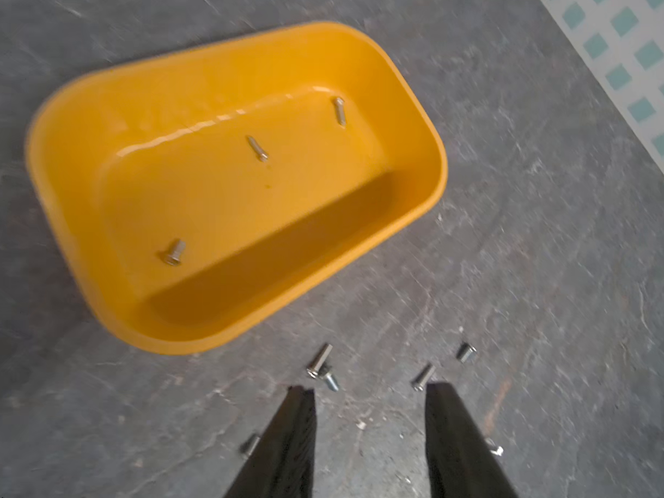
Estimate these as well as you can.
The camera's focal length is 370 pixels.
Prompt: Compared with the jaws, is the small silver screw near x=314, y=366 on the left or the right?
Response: left

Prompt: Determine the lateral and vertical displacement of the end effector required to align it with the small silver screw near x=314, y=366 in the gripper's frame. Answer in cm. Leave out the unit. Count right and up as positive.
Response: [-3.5, -12.5]

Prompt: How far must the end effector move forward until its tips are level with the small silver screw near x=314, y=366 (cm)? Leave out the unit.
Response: 11.8

